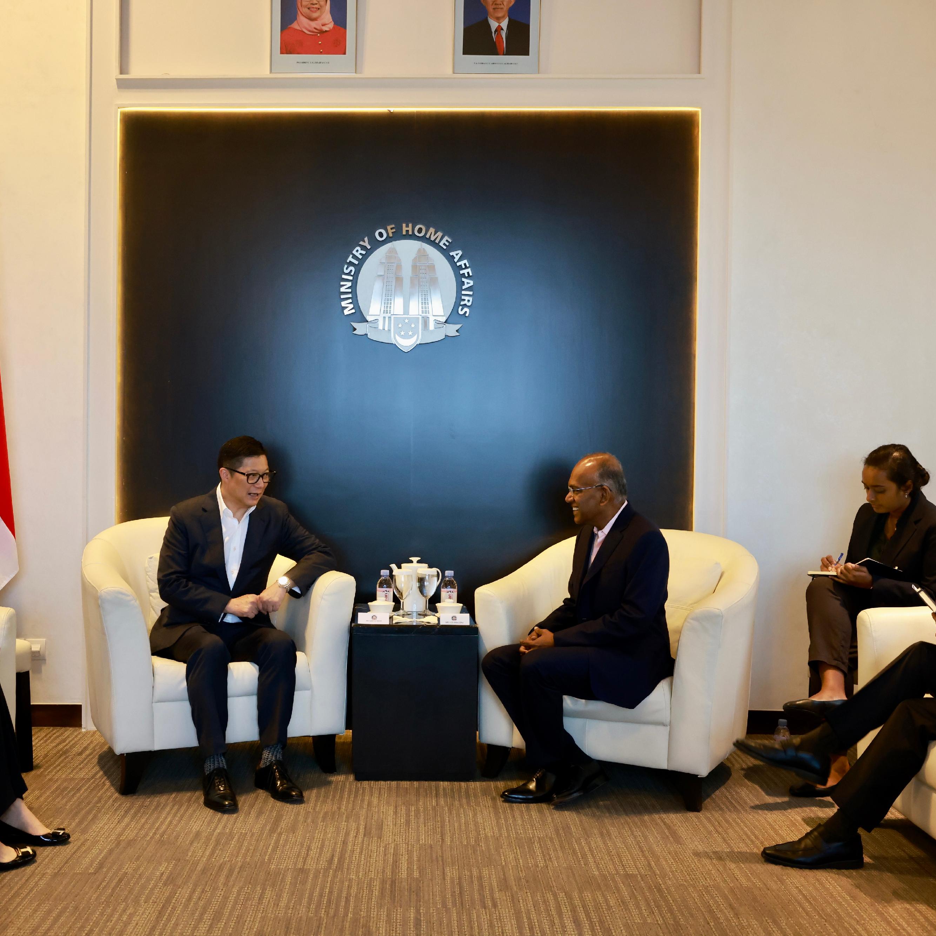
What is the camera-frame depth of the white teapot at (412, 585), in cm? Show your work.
Edge pixels: (415, 557), (415, 620)
Physical span across the view ~ 27.3 cm
Span in pixels = 620 - 557 = 63 px
Focal length ~ 1010 px
Depth = focal length * physical span / span in pixels = 1010 * 27.3 / 63 = 437.7 cm
